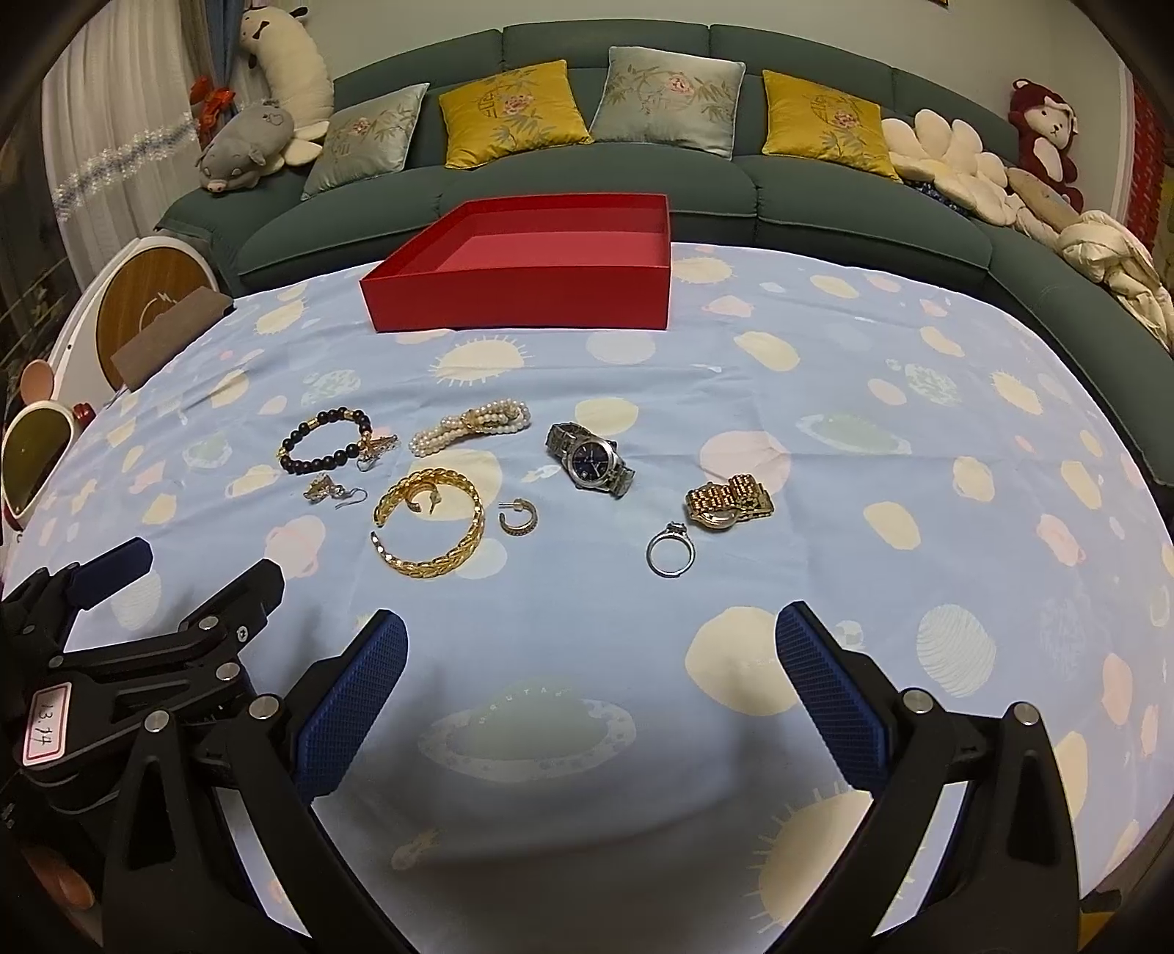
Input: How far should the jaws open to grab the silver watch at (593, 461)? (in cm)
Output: Just about 2.5 cm.
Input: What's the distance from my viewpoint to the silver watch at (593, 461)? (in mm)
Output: Somewhere near 213 mm.
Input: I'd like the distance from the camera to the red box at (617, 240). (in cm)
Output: Estimated at 44.4 cm.
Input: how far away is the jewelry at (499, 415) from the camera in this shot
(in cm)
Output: It's 24.1 cm away.
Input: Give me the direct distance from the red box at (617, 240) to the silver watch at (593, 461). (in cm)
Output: About 34.2 cm, straight-line.
